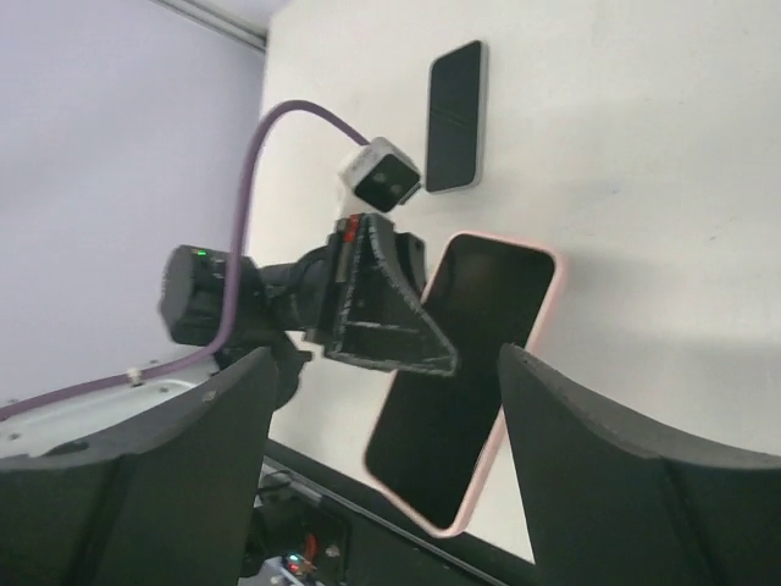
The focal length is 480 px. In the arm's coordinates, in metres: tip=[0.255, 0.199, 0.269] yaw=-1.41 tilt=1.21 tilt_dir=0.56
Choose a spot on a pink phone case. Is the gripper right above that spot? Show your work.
Pink phone case: pixel (497, 434)
Spot straight below the gripper: (660, 364)
Error right in the image ≈ -0.033 m
Error up in the image ≈ -0.036 m
Image right, in the arm's axes = (cos(yaw), sin(yaw)) = (cos(-1.41), sin(-1.41)) = (0.160, -0.987)
Image up, in the arm's axes = (-sin(yaw), cos(yaw)) = (0.987, 0.160)
Move = error right × image right + error up × image up = -0.033 × (0.160, -0.987) + (-0.036) × (0.987, 0.160) = (-0.041, 0.027) m
New position = tip + move = (0.255, 0.199) + (-0.041, 0.027) = (0.214, 0.226) m
Distance to move = √((-0.041)² + 0.027²) = 0.049 m
Lined up (within 0.02 m)? 0.049 ≥ 0.02, so no
